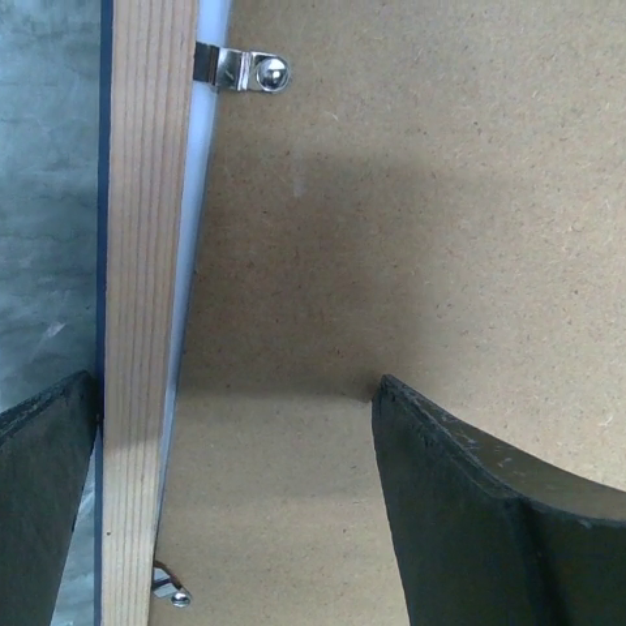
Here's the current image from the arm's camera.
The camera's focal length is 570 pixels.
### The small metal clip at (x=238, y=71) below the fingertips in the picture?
No.

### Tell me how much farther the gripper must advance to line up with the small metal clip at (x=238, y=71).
3.8cm ahead.

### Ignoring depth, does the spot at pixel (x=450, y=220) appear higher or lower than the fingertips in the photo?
In the photo, the spot at pixel (x=450, y=220) appears higher than the fingertips.

